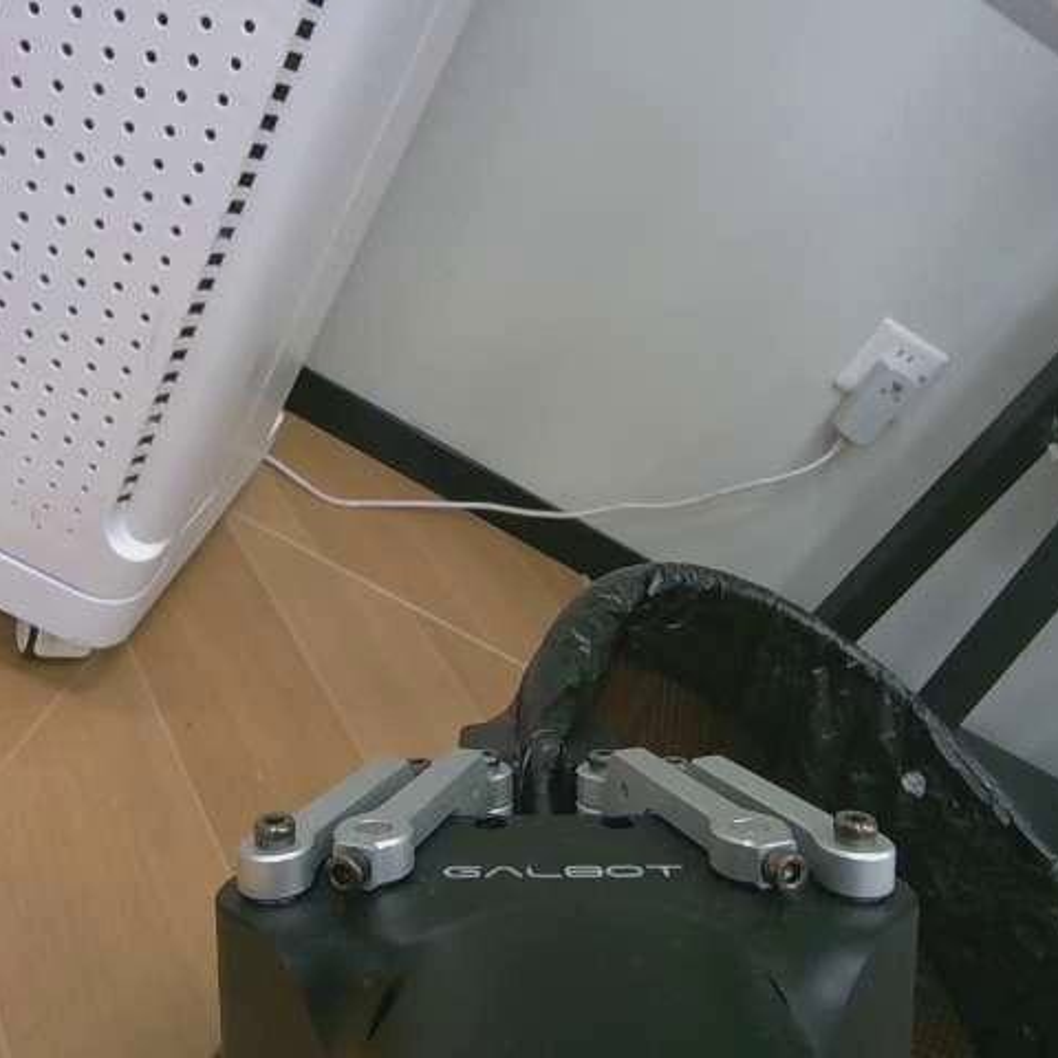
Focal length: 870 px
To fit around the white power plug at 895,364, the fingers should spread 0.071 m.
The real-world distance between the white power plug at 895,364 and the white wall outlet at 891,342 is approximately 0.024 m.
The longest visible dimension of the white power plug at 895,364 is 0.122 m.
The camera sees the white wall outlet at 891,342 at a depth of 0.911 m.
